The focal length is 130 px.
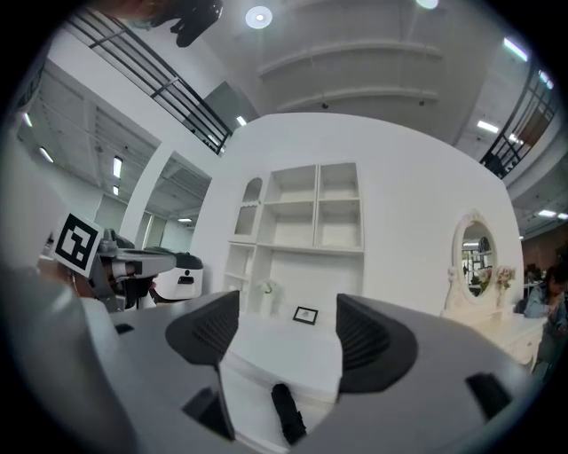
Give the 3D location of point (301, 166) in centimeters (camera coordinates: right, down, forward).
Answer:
(12.1, -48.6, 99.0)

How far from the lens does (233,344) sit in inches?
17.72

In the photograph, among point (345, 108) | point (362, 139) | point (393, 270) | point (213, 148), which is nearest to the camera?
point (393, 270)

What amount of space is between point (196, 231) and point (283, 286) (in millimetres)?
1510

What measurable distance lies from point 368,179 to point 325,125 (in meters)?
0.998

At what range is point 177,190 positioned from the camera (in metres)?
2.576

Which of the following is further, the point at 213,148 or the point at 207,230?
the point at 213,148

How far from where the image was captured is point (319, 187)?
88.6 cm

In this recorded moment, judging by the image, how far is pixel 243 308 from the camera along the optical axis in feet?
2.942

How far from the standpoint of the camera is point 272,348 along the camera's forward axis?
0.479 meters

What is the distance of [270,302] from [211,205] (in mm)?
1557

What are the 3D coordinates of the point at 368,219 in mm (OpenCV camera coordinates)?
(617, -64, 903)

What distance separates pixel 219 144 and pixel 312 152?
2.093m

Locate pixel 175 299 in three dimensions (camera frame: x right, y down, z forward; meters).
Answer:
(-0.938, 0.606, 0.861)

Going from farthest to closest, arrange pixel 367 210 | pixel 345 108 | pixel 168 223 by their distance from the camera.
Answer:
pixel 168 223
pixel 345 108
pixel 367 210

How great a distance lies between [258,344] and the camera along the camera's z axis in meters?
0.490

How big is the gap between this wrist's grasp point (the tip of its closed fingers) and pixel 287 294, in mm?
987

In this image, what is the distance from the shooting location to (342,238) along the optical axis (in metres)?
0.943

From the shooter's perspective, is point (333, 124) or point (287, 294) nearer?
point (287, 294)

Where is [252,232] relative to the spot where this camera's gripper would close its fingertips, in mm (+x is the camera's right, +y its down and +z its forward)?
(-237, -18, 852)

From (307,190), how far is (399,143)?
3.596 ft

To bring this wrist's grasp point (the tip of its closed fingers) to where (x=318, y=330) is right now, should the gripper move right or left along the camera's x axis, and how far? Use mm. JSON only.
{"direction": "right", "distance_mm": 204}

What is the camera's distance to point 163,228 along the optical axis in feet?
14.978

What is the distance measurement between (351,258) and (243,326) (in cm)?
81.9

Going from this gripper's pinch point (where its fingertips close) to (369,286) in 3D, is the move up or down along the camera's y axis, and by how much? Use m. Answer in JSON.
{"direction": "down", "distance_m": 0.342}

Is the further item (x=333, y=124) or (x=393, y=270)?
(x=333, y=124)

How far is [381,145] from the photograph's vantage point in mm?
1033
